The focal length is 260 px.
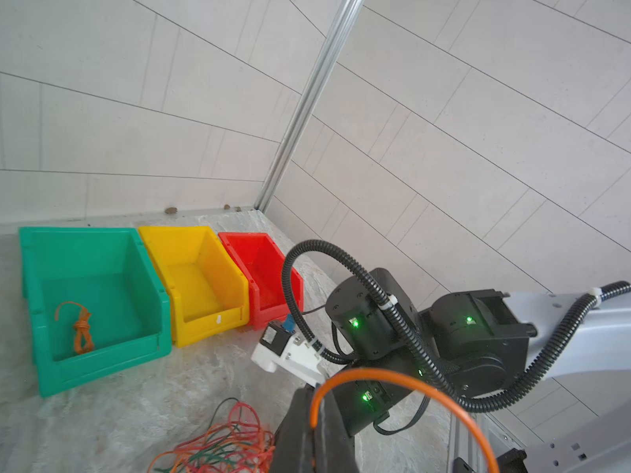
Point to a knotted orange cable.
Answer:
(81,332)

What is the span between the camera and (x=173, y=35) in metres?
0.419

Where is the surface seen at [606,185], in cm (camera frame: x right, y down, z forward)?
(52.7, -8.6, 48.0)

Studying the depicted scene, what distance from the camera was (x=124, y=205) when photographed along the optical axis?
1.718 feet

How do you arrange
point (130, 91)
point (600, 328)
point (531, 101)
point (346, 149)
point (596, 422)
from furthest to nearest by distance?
point (346, 149) → point (531, 101) → point (130, 91) → point (596, 422) → point (600, 328)

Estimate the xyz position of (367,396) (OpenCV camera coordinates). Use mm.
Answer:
(52, 152, 260)

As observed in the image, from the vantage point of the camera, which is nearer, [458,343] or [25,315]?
[458,343]

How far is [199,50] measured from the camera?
45.9 centimetres

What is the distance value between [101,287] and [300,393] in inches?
16.34

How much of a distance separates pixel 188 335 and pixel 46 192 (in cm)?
31.9

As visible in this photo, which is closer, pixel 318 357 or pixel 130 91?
pixel 318 357

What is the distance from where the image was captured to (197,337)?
36.0cm

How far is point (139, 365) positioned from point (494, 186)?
2.263 feet

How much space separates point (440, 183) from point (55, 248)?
0.682 m

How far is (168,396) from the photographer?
316 mm

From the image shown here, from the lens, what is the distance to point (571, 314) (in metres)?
0.217

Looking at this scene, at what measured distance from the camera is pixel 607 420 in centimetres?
28.6

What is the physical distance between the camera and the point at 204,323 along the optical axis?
37.3 cm
